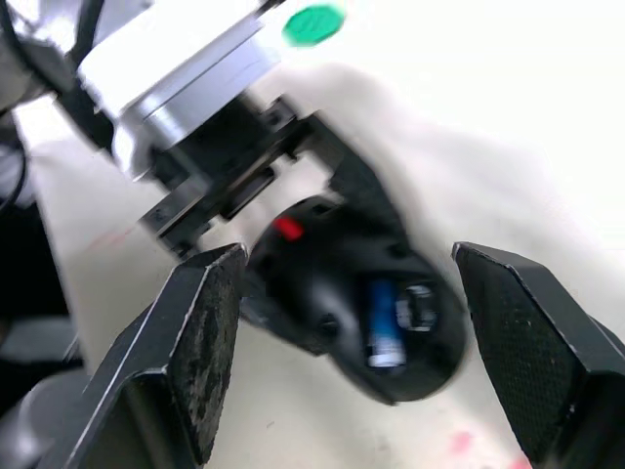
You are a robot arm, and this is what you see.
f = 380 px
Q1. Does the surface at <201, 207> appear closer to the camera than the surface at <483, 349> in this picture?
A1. nope

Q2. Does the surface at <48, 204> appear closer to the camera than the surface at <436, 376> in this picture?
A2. nope

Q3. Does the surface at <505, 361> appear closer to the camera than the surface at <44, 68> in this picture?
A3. yep

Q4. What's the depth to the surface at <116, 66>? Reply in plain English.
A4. Roughly 9.4 cm from the viewpoint.

